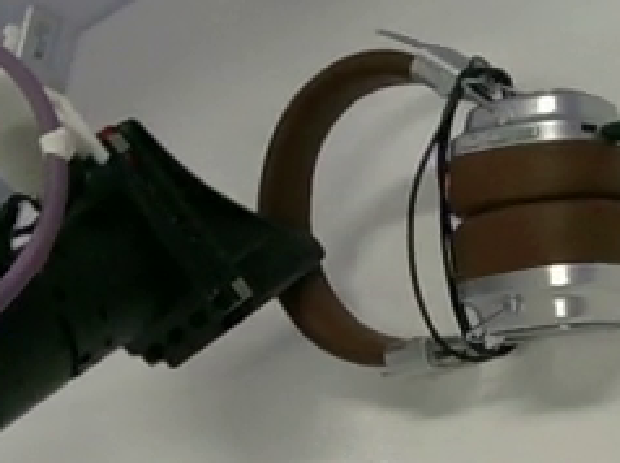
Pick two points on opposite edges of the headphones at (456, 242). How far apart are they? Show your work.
Actual size ≈ 12.9 cm
Edges: (431, 368), (491, 67)
Size in the image = √((491 - 431)² + (368 - 67)²) = 307 px
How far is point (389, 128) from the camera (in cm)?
57.1
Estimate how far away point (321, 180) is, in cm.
59.6
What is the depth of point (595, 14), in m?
0.500
